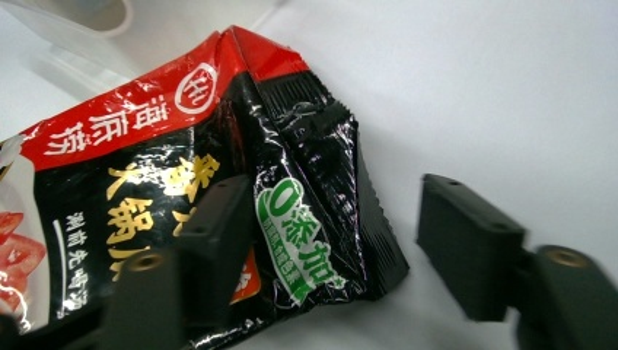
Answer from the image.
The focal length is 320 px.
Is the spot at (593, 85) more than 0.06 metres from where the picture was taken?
yes
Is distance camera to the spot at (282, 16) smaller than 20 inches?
yes
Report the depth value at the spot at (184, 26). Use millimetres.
approximately 163 millimetres
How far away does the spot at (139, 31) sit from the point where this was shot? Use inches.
approximately 5.8 inches
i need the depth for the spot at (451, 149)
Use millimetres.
approximately 129 millimetres
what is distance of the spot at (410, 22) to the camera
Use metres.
approximately 0.173 metres
